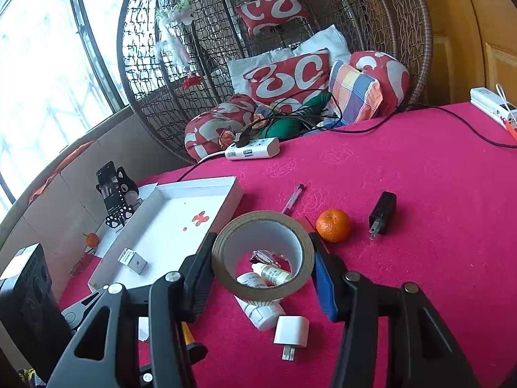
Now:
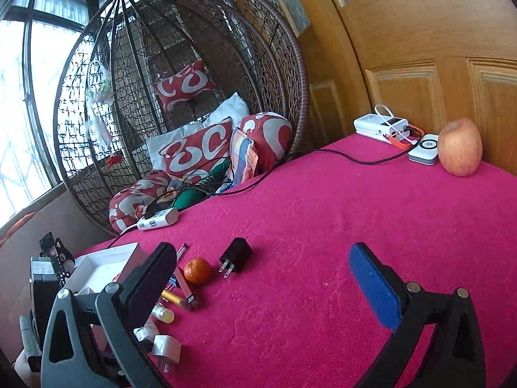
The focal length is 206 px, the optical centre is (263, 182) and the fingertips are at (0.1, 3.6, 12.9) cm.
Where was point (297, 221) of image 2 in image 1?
[437, 184]
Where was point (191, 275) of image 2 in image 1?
[331, 233]
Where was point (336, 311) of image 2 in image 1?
[480, 298]
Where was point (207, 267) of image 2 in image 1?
[347, 224]
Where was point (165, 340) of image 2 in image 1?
[294, 324]
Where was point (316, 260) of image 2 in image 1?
[462, 237]
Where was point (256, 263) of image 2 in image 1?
[402, 226]
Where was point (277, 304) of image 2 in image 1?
[430, 281]
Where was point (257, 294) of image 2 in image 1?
[408, 265]
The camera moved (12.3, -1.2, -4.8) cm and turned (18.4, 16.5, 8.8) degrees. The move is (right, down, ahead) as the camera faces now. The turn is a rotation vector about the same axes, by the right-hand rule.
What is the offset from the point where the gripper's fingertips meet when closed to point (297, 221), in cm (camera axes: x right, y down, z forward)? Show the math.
Match in image 1: (437, 184)
Lens distortion: too large to triangulate
Depth: about 30.7 cm
Right of the camera = (x - centre x) * depth / focal length = (297 - 263) * 30.7 / 206 = 5.1 cm
Down from the camera = (y - centre y) * depth / focal length = (221 - 182) * 30.7 / 206 = 5.8 cm
From the fingertips = (right, down, depth) - fingertips = (5.1, 5.8, 30.7) - (0.1, 3.6, 12.9) = (5.0, 2.2, 17.8) cm
Between the fingers? no
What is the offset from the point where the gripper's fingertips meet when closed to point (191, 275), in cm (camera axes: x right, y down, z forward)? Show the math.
Match in image 1: (331, 233)
Lens distortion: too large to triangulate
Depth: about 24.6 cm
Right of the camera: about -9.6 cm
Down from the camera: about 12.5 cm
From the fingertips = (right, down, depth) - fingertips = (-9.6, 12.5, 24.6) - (0.1, 3.6, 12.9) = (-9.7, 8.9, 11.7) cm
Between the fingers? no
